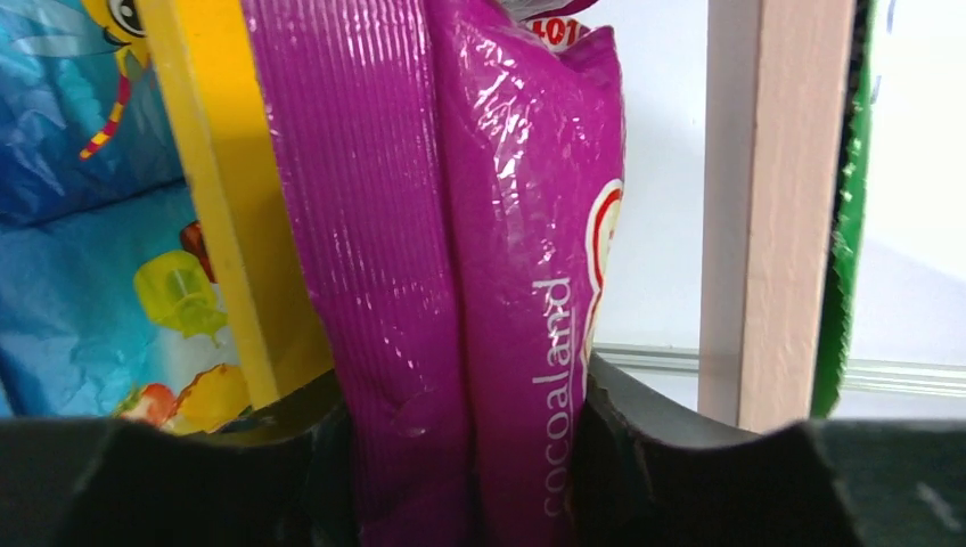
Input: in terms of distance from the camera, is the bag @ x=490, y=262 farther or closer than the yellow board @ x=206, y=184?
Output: Closer
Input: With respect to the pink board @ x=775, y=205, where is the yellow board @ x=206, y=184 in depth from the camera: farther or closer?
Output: Farther
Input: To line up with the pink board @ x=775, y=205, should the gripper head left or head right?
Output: Right
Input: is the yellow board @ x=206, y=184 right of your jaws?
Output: Nope
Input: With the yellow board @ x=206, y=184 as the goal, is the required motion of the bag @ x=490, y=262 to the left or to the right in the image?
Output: Left
